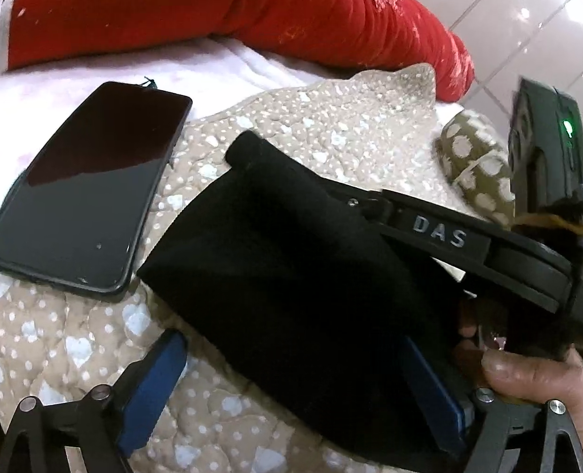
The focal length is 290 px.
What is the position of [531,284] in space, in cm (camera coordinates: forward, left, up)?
(6.8, -7.7, -1.3)

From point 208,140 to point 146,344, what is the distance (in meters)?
0.13

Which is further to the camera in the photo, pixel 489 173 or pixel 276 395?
pixel 489 173

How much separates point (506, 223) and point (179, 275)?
48.3 centimetres

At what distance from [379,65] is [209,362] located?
0.51 meters

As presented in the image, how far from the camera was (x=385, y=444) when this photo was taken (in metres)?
0.11

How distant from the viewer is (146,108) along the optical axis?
15.9 centimetres

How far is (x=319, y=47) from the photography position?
0.33 meters

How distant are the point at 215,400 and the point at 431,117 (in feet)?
2.11

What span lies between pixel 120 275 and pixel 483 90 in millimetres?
2254

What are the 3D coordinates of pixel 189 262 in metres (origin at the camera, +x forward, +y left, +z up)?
(0.110, 0.041, -0.010)

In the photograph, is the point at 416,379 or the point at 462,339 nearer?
the point at 416,379

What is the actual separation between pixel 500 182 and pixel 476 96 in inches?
72.07

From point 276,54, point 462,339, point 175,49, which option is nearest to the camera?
point 462,339

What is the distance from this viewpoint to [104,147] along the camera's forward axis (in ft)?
0.42

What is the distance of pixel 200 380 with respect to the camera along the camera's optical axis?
0.334ft

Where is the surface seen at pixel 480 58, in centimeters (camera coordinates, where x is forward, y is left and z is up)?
(139.6, -128.4, 126.9)

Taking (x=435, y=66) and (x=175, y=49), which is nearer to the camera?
(x=175, y=49)

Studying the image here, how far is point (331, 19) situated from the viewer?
0.28m

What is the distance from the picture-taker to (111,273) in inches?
3.76

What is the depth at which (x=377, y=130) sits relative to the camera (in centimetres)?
34.7

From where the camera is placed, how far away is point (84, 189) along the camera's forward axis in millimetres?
109

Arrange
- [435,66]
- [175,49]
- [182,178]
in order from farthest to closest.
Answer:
[435,66] → [175,49] → [182,178]
